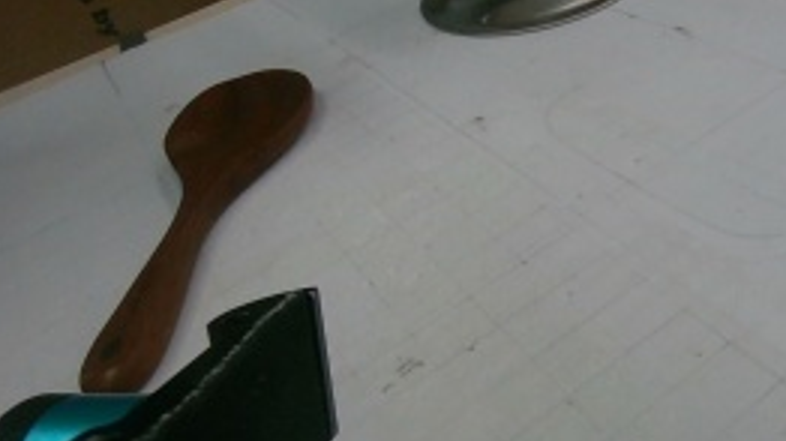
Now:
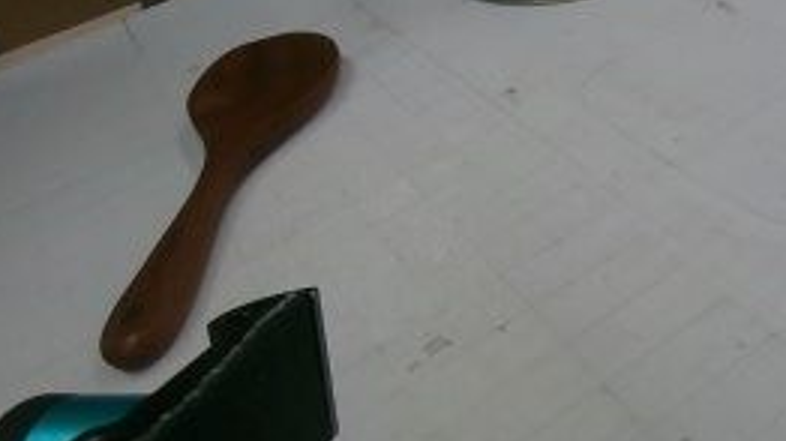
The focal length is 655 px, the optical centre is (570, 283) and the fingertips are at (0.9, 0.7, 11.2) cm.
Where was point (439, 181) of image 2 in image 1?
[410, 209]
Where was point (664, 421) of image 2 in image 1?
[626, 429]
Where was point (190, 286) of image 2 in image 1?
[168, 319]
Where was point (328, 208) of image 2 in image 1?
[303, 239]
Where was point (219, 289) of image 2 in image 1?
[197, 321]
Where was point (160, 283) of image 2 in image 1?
[139, 317]
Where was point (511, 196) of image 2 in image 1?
[479, 220]
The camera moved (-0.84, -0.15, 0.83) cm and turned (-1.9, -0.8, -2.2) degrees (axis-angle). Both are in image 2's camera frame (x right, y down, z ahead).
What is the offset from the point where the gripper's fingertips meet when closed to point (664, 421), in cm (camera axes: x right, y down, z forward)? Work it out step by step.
In image 1: (626, 429)
Lens distortion: small
Without the rotation = (626, 429) rotated by (1.9, 0.8, 2.2) degrees = (630, 409)
Parallax in x = 630 - 664 = -34 px
Pixels from centre = 630 - 570 = 60 px
Depth = (focal length · move right - pixels from centre · move ahead) / parallax = (655 · (-0.84) - 60 · 0.83) / (-34) = (-550.2 - 49.8) / (-34) = -600 / (-34) = 17.6 cm
Right of the camera = (x - centre x) · depth / focal length = (664 - 570) · 17.6 / 655 = 2.5 cm
Down from the camera = (y - centre y) · depth / focal length = (421 - 283) · 17.6 / 655 = 3.7 cm
From the fingertips = (right, down, depth) - fingertips = (2.5, 3.7, 17.6) - (0.9, 0.7, 11.2) = (1.6, 3.0, 6.4) cm
Between the fingers? no
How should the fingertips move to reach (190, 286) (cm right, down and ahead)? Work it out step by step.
In image 1: (168, 319)
Lens distortion: small
Without the rotation = (168, 319) rotated by (1.9, 0.8, 2.2) degrees = (180, 282)
Parallax in x = 180 - 190 = -10 px
Pixels from centre = 180 - 570 = -390 px
Depth = (focal length · move right - pixels from centre · move ahead) / parallax = (655 · (-0.84) - (-390) · 0.83) / (-10) = (-550.2 - (-323.7)) / (-10) = -226.5 / (-10) = 22.6 cm
Right of the camera = (x - centre x) · depth / focal length = (190 - 570) · 22.6 / 655 = -13.1 cm
Down from the camera = (y - centre y) · depth / focal length = (286 - 283) · 22.6 / 655 = 0.1 cm
From the fingertips = (right, down, depth) - fingertips = (-13.1, 0.1, 22.6) - (0.9, 0.7, 11.2) = (-14.0, -0.6, 11.4) cm
Between the fingers? no
